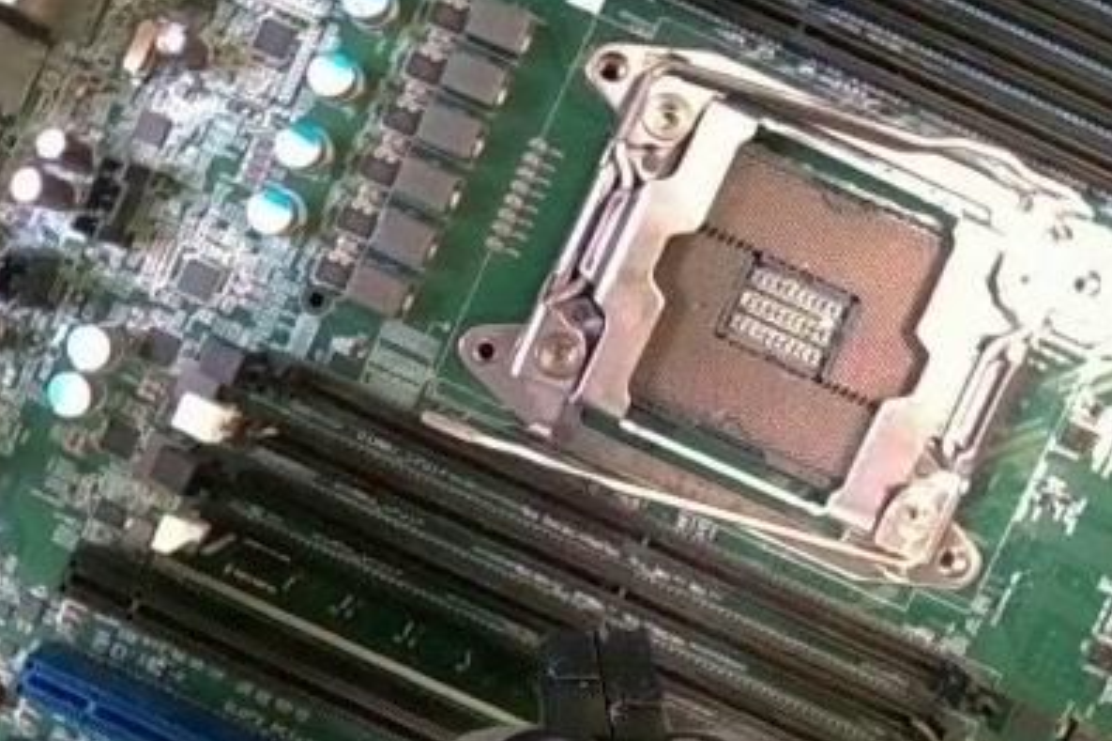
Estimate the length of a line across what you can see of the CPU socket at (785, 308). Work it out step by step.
Actual span ≈ 7.5 cm
Opposite edges: (706, 501), (866, 116)
Apparent span = √((866 - 706)² + (501 - 116)²) = 417 px
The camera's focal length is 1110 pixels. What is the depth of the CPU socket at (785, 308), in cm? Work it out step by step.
Depth = focal length · actual span / apparent span = 1110 · 7.5 / 417 = 20.0 cm
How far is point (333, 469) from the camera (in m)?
0.199
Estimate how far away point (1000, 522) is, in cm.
20.1
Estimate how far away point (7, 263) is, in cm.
19.0
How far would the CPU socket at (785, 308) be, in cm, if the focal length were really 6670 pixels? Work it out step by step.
Depth = focal length · actual span / apparent span = 6670 · 7.5 / 417 = 120.0 cm
